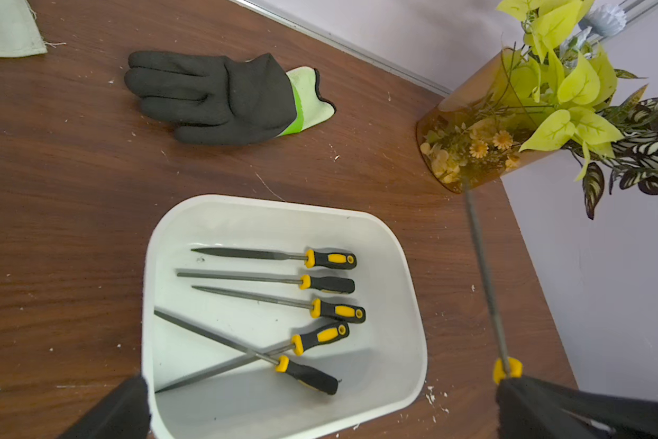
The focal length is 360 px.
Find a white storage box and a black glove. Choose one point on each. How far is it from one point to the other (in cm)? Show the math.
White storage box: at (224, 420), depth ≈ 27.1 cm
Black glove: at (228, 100), depth ≈ 38.4 cm
Gap across the image ≈ 25.2 cm
Depth gap = 38.4 - 27.1 = 11.3 cm
Distance = sqrt(gap across the image^2 + depth gap^2) = sqrt(25.2^2 + 11.3^2) = 27.6 cm
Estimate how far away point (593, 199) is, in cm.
44.4
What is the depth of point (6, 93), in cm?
27.8
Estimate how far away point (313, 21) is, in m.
0.549
